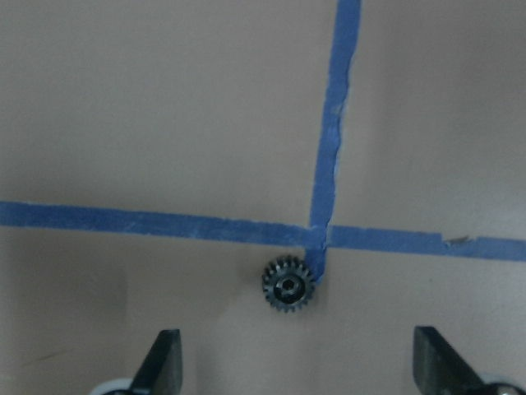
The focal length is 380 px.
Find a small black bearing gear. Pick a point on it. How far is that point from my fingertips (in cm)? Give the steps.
Where the fingertips would meet: at (294, 335), depth ≈ 16.0 cm
Small black bearing gear: at (289, 281), depth ≈ 16.0 cm
Forward = object depth - fingertip depth = 16.0 - 16.0 = 0.0 cm
Right of the fingertips ≈ -0.2 cm
Down from the fingertips ≈ -2.3 cm
Straight-line distance = √(forward² + right² + down²) = √(0.0² + (-0.2)² + (-2.3)²) = 2.3 cm
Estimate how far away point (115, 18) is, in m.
0.143
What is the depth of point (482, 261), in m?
0.171
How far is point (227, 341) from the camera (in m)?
0.170
